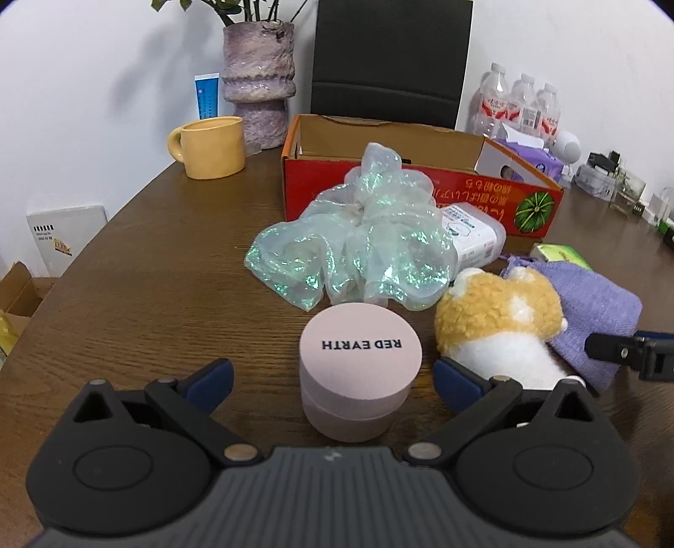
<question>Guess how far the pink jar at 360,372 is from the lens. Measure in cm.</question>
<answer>13 centimeters</answer>
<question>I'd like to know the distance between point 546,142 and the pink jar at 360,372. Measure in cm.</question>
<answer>70 centimeters</answer>
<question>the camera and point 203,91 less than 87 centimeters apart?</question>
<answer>yes</answer>
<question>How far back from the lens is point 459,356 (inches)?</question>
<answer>6 inches</answer>
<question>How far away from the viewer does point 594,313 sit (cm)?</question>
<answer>19 centimeters</answer>
